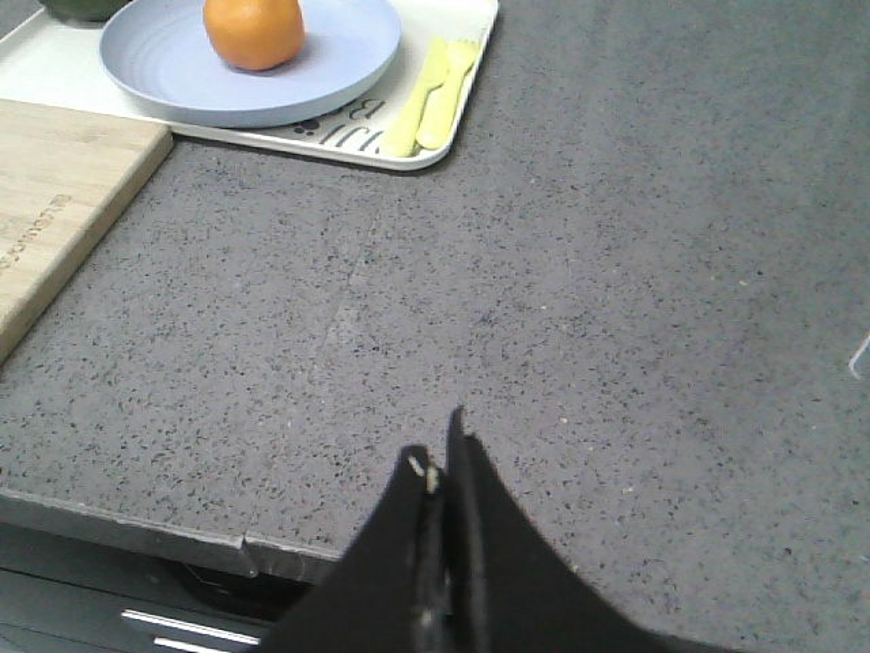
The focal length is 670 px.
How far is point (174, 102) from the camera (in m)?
0.456
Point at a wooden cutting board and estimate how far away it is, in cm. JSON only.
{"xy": [74, 166], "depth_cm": 43.8}
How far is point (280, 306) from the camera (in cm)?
37.6
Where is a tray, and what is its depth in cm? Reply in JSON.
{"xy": [49, 57], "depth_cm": 54.8}
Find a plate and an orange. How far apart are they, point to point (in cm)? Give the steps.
Plate: pixel (158, 55), depth ≈ 53.9 cm
Orange: pixel (254, 34), depth ≈ 48.5 cm
Difference in the image plane ≈ 9.1 cm
Depth difference = 53.9 − 48.5 = 5.4 cm
Total distance = √(difference in the image plane² + depth difference²) = √(9.1² + 5.4²) = 10.6 cm
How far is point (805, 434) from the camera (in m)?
0.329
